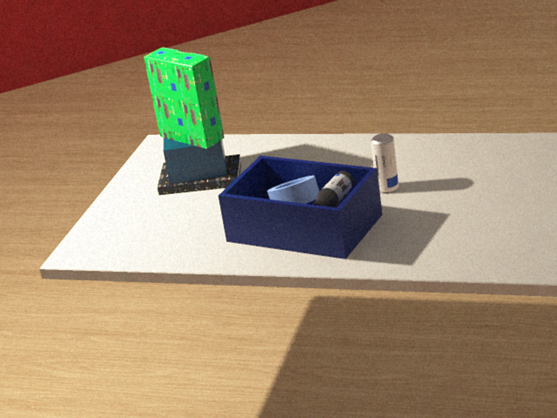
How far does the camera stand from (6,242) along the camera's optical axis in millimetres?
4569

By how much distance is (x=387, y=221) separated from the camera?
279.6cm

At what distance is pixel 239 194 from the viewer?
2.82 metres

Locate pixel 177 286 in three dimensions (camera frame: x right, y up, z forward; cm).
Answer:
(-33.4, -25.6, 412.8)

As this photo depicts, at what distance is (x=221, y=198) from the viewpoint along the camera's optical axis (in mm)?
2761

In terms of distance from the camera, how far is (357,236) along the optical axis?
271.7cm

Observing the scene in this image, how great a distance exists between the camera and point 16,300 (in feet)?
13.75

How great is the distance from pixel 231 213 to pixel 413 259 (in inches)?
16.65

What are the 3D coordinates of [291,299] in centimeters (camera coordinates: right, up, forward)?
(4.3, -28.7, 396.0)

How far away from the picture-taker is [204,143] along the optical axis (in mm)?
2986

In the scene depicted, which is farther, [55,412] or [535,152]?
[55,412]

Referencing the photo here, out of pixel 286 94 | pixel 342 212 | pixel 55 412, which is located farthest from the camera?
pixel 286 94

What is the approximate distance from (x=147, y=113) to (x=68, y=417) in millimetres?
2132

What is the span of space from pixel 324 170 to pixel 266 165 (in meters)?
0.15

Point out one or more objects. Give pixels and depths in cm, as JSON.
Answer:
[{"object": "can", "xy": [385, 162], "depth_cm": 287.1}]

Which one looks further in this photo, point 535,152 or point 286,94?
point 286,94

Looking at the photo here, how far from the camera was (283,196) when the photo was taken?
108.71 inches

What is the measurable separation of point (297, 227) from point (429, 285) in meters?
0.33
